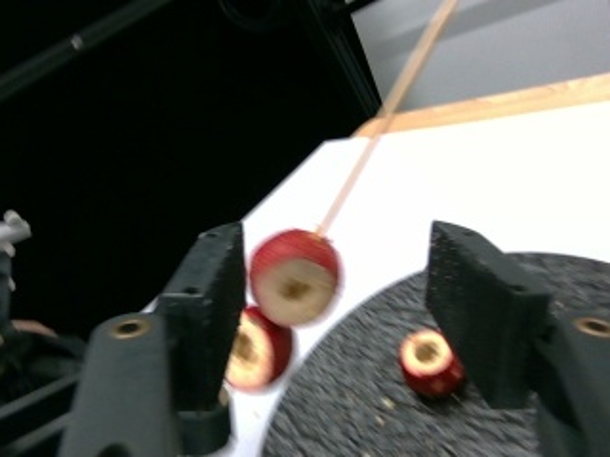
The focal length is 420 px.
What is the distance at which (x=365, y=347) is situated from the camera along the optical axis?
24.3 centimetres

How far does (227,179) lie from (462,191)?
3.744ft

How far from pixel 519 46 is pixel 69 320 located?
1681 millimetres

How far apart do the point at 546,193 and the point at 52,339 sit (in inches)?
12.19

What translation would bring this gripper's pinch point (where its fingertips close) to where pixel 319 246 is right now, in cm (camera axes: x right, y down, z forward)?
(-0.4, -0.3, 1.5)

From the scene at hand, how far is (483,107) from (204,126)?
102.3 cm

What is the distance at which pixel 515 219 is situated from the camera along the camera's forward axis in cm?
28.2

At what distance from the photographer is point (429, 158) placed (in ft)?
1.373

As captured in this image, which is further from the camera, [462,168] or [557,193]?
[462,168]

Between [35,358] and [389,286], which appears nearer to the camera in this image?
[35,358]

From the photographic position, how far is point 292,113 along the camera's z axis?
1.560 m

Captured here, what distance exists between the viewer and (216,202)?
138.4 centimetres

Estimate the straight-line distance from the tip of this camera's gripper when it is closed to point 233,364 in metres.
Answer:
0.061

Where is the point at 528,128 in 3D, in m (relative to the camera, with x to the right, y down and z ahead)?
(0.197, -0.088, 0.365)

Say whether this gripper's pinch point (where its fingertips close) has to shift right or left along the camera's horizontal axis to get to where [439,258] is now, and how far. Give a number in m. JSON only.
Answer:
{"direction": "right", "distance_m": 0.023}

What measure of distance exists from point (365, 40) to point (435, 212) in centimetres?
163.9

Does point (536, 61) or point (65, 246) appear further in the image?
point (536, 61)

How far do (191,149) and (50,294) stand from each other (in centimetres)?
57.8

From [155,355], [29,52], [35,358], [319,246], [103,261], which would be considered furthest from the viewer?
[103,261]

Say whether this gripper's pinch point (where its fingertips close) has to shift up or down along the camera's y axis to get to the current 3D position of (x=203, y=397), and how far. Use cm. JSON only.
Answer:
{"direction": "down", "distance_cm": 2.2}

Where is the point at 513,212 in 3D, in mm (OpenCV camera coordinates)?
(146, -11, 290)

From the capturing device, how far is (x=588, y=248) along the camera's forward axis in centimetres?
23.2

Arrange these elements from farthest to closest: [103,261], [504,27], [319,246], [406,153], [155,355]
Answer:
[504,27], [103,261], [406,153], [319,246], [155,355]

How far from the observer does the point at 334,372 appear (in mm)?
239

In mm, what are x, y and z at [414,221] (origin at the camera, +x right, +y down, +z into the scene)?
(92, -6, 347)

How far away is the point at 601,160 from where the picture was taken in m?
0.282

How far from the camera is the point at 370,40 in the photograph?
1755 millimetres
